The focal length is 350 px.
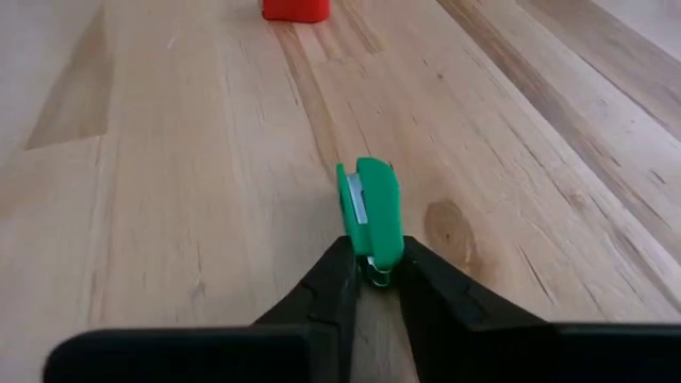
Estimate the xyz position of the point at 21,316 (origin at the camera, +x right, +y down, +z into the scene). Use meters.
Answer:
(-0.084, 0.032, 0.088)

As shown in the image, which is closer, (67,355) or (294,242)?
(67,355)

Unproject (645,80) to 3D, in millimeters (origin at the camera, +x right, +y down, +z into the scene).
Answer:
(121, -46, 137)

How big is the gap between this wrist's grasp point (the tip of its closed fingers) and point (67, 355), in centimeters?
8.4

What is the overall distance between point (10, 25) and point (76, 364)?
0.190 meters

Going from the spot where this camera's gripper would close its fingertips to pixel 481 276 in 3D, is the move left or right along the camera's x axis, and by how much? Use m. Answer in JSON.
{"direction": "right", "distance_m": 0.027}

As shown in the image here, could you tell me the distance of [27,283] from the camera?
0.092 m

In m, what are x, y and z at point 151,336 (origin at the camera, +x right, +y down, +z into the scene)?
(-0.020, 0.015, 0.035)

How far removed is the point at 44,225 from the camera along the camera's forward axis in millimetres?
101

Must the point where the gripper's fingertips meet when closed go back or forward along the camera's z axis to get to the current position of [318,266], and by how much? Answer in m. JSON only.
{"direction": "back", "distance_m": 0.026}

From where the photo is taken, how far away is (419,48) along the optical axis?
0.483ft

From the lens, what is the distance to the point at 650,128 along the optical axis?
0.407ft

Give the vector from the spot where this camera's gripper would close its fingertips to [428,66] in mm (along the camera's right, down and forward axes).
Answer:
(23, -71, 32)

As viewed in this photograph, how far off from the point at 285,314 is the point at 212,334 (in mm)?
27

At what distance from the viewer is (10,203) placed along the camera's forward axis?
0.343ft

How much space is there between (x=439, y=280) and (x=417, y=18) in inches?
5.18

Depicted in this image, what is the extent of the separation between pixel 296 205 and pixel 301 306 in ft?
0.151

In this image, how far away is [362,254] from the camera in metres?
0.091

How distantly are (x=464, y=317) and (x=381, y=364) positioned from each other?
0.105 ft

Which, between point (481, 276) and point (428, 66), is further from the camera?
point (428, 66)

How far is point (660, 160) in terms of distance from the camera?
116 millimetres

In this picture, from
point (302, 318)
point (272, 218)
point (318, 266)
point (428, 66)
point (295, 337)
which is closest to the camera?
point (295, 337)

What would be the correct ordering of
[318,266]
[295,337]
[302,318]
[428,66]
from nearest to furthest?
[295,337]
[302,318]
[318,266]
[428,66]

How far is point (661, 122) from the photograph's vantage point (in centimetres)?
12.5

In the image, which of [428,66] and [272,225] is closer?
[272,225]

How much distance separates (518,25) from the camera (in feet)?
0.515

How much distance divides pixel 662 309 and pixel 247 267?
4.42 inches
